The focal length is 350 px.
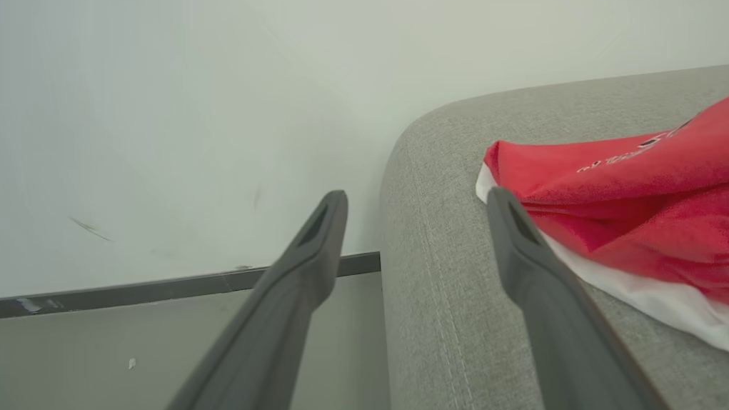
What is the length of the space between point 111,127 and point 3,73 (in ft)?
0.369

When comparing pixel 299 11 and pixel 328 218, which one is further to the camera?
pixel 299 11

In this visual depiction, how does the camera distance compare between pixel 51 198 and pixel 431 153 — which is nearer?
pixel 431 153

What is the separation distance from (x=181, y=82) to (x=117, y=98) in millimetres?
79

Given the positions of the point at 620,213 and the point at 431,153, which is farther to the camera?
the point at 431,153

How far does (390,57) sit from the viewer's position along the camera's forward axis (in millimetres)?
378

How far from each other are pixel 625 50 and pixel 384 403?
51.4 cm

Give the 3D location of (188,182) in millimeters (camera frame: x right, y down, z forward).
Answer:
(-233, -31, 488)

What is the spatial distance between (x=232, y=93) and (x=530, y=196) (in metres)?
0.358

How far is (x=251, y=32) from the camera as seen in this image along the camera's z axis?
1.189 feet

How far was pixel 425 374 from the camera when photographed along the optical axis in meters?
0.178

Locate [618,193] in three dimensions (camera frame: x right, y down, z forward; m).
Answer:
(0.098, -0.004, 0.127)

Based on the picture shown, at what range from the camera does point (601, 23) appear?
0.348 meters

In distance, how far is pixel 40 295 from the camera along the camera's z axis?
631 millimetres

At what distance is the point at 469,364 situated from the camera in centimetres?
15.4

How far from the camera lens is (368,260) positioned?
0.594 m

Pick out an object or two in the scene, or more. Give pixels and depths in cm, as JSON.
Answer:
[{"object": "seat", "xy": [455, 332], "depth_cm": 16.6}]

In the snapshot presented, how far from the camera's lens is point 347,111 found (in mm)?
421
